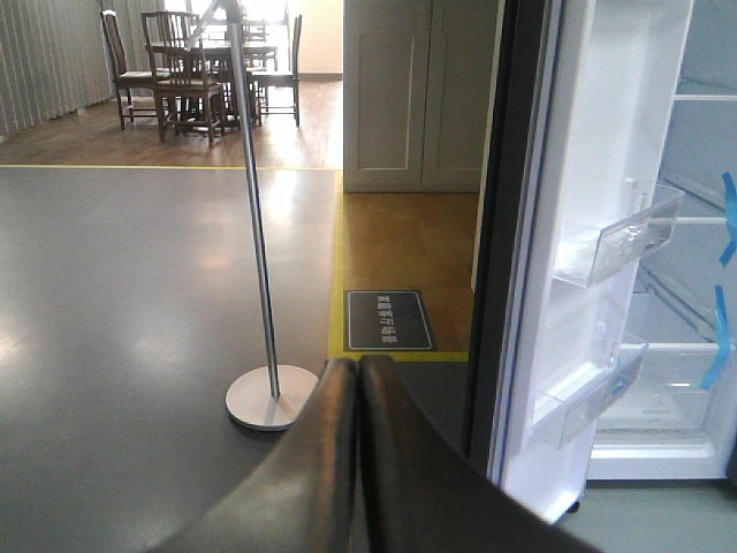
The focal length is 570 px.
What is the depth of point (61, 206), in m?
3.14
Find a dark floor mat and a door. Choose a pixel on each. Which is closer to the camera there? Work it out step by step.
Dark floor mat: at (390, 319), depth ≈ 202.8 cm
Door: at (599, 173), depth ≈ 86.4 cm
Comparison: 86.4 < 202.8
Closer to the camera: door
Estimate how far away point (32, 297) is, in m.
2.19
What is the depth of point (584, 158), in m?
0.82
